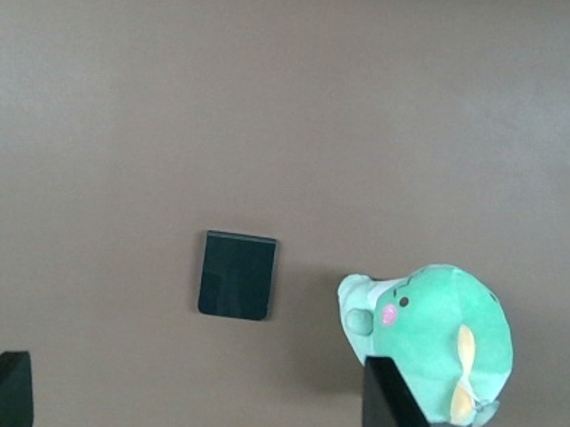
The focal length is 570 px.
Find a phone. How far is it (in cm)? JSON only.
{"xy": [238, 274], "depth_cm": 57.9}
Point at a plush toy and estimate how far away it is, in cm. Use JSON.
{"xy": [435, 321], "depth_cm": 41.4}
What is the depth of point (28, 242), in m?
0.585
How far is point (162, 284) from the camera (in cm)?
58.5
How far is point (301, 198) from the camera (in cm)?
58.6
